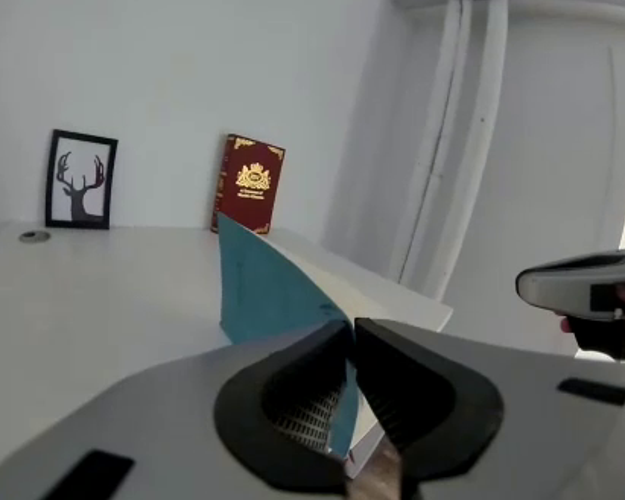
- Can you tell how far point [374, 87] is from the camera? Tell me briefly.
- Point [374, 87] appears at a camera distance of 84.4 cm.
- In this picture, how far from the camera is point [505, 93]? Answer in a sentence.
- From where the picture was taken, point [505, 93] is about 61.5 cm away.
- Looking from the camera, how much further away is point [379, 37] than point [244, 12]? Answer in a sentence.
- Taking point [244, 12] as the reference, point [379, 37] is farther away by 31.8 cm.
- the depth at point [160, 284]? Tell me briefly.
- The camera depth at point [160, 284] is 34.4 cm.
